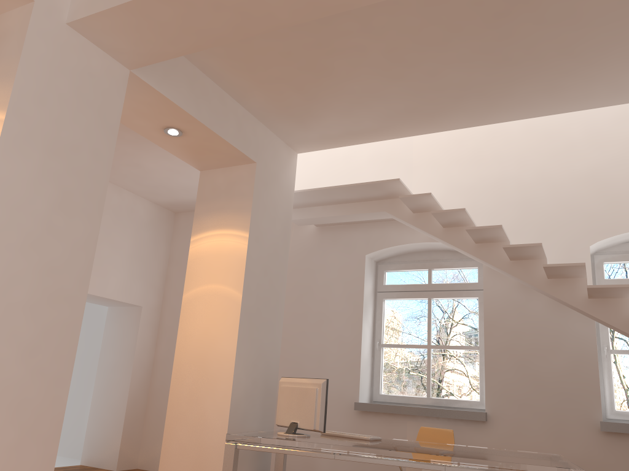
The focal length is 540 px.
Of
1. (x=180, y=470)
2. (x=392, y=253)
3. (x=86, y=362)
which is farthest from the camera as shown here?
(x=86, y=362)

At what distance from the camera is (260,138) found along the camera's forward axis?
194 inches

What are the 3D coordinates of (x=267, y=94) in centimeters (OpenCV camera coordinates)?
(-39, -116, 448)

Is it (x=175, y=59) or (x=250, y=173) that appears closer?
(x=175, y=59)

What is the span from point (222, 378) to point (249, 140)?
79.5 inches

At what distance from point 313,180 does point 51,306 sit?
4.31m

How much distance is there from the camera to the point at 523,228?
5.52m

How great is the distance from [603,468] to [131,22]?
500 centimetres

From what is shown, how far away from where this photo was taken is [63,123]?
307 cm

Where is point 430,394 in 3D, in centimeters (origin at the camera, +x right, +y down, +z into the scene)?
(123, 170, 581)

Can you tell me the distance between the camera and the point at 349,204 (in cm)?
574

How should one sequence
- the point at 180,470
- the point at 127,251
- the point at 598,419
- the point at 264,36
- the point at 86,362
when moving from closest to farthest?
1. the point at 264,36
2. the point at 180,470
3. the point at 598,419
4. the point at 127,251
5. the point at 86,362

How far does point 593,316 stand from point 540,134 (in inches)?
84.3

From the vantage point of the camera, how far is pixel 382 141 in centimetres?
656

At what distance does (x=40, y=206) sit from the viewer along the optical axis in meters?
2.90

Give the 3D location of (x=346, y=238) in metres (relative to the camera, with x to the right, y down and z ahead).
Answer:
(0.37, 0.04, 6.41)

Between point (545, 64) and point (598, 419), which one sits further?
point (598, 419)

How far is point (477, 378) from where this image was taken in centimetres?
730

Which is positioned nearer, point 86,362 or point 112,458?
point 112,458

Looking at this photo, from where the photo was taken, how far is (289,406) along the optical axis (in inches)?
163

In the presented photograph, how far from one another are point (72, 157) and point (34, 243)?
55cm

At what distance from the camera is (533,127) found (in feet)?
18.9

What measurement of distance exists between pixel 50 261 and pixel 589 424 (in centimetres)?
453
